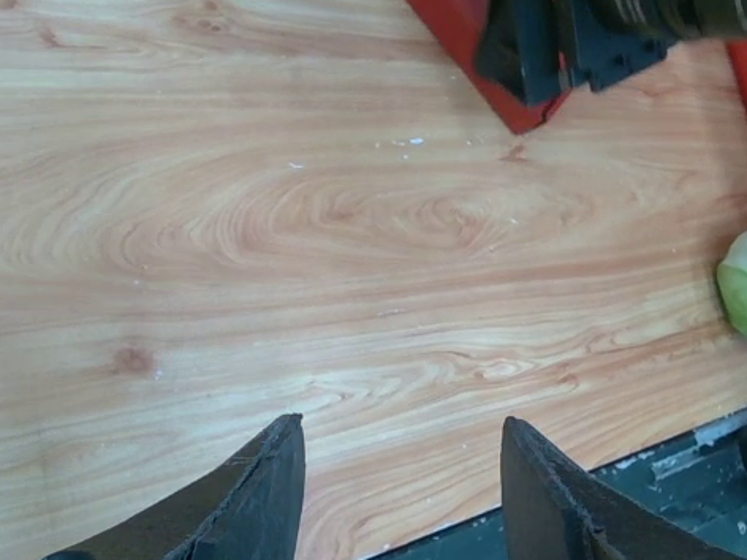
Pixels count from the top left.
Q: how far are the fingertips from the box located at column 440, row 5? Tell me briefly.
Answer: Measured from the fingertips, the box located at column 440, row 5 is 31.7 cm away.
